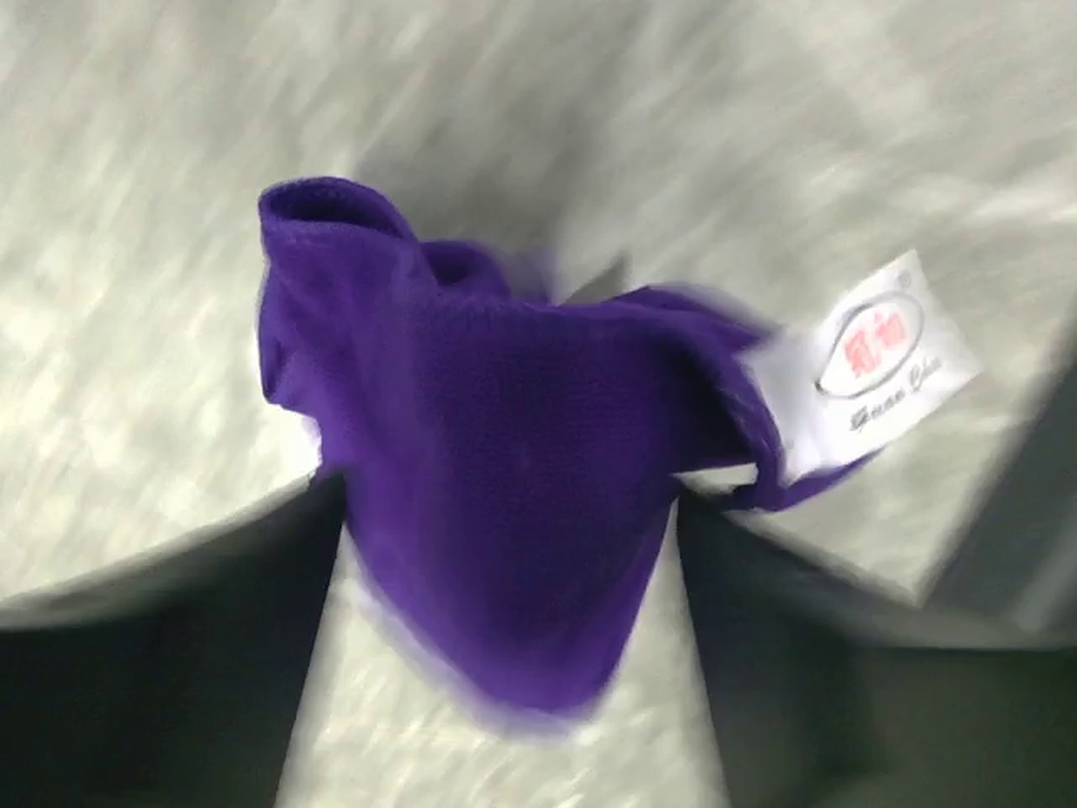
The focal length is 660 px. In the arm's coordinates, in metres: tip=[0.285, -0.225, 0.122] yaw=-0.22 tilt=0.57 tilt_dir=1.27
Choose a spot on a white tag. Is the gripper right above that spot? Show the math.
White tag: pixel (877, 362)
Spot straight below the gripper: (509, 486)
Error right in the image: about 0.149 m
Error up in the image: about -0.002 m
Image right, in the arm's axes = (cos(yaw), sin(yaw)) = (cos(-0.22), sin(-0.22)) = (0.976, -0.218)
Image up, in the arm's axes = (-sin(yaw), cos(yaw)) = (0.218, 0.976)
Move = error right * image right + error up * image up = 0.149 * (0.976, -0.218) + (-0.002) * (0.218, 0.976) = (0.145, -0.034) m
Target = tip + move = (0.285, -0.225) + (0.145, -0.034) = (0.430, -0.259) m
Length of the move = sqrt(0.145^2 + (-0.034)^2) = 0.149 m
Lined up (within 0.02 m)? 0.149 >= 0.02, so no
